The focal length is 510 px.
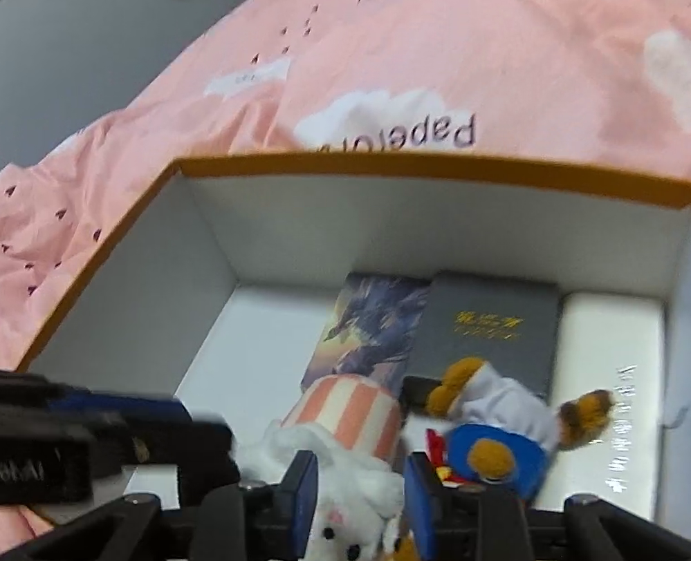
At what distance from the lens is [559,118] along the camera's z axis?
31.1cm

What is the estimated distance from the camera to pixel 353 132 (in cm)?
40.2

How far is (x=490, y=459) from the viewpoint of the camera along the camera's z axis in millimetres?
174

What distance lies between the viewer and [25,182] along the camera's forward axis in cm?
53.0

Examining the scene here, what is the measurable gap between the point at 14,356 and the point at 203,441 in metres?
0.288

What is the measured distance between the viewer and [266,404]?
305mm

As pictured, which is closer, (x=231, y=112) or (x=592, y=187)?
(x=592, y=187)

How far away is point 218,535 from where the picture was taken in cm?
7.5

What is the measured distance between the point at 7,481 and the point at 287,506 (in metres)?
0.070

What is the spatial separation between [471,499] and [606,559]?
0.036 metres

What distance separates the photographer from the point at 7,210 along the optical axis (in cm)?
50.1

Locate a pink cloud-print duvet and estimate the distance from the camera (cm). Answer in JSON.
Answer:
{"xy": [544, 48], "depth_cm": 34.2}

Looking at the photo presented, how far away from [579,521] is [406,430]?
7.69 inches

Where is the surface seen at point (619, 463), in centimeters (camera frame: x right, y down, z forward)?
(12.4, 7.9, 20.0)

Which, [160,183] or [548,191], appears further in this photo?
[160,183]

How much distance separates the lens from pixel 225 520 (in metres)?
0.080

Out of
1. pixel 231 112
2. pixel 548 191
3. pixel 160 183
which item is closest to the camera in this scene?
pixel 548 191

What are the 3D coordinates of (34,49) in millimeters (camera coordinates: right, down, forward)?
(-915, -714, 1230)
